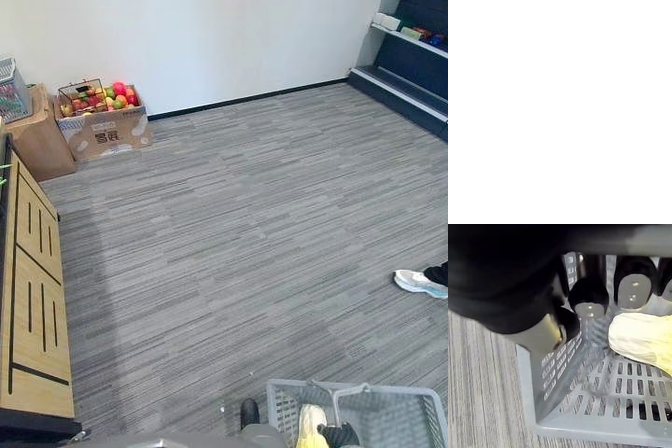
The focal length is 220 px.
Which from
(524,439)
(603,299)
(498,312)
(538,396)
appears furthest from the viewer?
(524,439)

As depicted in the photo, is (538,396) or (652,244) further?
(538,396)

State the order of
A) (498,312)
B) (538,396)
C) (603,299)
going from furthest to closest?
(538,396) → (603,299) → (498,312)

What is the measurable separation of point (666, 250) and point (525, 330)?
57 millimetres

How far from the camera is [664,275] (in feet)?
0.268

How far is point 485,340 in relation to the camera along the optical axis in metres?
0.896

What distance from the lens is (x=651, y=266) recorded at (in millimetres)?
78

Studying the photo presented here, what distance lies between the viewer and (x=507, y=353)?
2.772 feet

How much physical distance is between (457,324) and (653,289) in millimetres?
989

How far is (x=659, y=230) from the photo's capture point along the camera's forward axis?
6.9 centimetres

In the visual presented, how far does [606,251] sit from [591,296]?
2.2 cm

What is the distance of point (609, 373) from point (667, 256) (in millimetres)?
308

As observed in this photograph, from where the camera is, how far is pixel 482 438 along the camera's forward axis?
78.5cm

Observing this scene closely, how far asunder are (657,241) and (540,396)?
238 millimetres

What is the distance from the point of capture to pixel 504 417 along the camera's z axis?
2.553 feet

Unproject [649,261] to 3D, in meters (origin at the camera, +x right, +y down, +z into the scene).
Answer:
(0.034, -0.028, 0.079)

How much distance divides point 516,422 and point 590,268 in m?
0.743

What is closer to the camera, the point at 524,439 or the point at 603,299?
the point at 603,299

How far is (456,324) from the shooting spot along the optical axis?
969mm

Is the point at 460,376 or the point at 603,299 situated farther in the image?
the point at 460,376

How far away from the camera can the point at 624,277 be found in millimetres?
80

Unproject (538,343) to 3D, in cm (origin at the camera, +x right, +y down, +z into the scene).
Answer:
(-0.9, 0.3, 9.4)

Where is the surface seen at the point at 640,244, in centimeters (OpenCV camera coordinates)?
(2.8, -3.2, 7.3)
